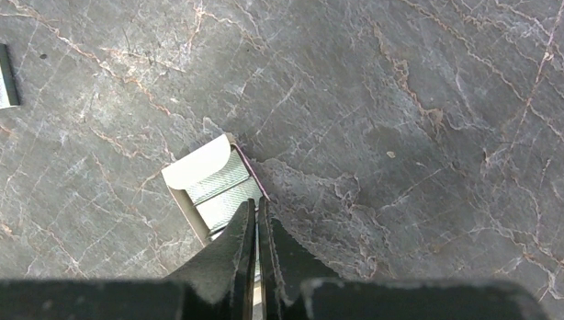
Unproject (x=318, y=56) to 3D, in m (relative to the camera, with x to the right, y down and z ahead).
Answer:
(0.014, -0.041, 0.158)

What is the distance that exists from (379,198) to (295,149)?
0.040 m

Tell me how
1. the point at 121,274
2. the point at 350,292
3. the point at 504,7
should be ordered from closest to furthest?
1. the point at 350,292
2. the point at 504,7
3. the point at 121,274

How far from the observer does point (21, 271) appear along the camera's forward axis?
0.175 metres

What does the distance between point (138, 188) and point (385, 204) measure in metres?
0.105

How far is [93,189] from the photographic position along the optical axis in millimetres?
168

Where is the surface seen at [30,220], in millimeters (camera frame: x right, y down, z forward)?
(-113, 27, 171)

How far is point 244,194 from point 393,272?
0.235 ft

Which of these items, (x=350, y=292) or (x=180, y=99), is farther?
(x=180, y=99)

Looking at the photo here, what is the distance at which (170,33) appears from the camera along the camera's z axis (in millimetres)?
158

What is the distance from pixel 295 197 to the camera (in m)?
0.167

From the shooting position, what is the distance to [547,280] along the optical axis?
170mm

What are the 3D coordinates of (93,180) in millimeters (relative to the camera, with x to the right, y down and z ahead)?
(-82, 9, 168)

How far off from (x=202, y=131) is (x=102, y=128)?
4.3 cm

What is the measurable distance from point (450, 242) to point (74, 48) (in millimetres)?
175

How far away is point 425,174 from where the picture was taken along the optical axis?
164 millimetres

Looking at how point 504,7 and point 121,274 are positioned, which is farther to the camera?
point 121,274

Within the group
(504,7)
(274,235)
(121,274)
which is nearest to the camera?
(274,235)

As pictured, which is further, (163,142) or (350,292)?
(163,142)

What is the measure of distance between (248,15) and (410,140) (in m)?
0.081

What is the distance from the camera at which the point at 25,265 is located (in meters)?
0.175

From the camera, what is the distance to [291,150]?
164 millimetres

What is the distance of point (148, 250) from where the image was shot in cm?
17.2
